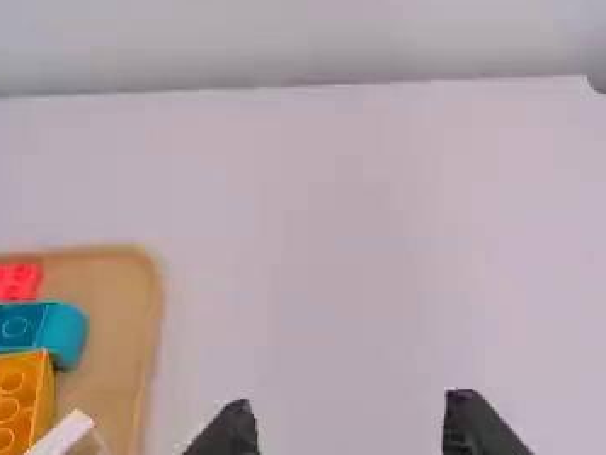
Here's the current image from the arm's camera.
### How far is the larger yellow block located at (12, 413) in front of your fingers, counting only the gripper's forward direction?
17.4 cm

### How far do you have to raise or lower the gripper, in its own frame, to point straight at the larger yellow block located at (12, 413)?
down 17.1 cm

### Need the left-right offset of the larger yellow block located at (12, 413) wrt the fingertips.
left 16.7 cm

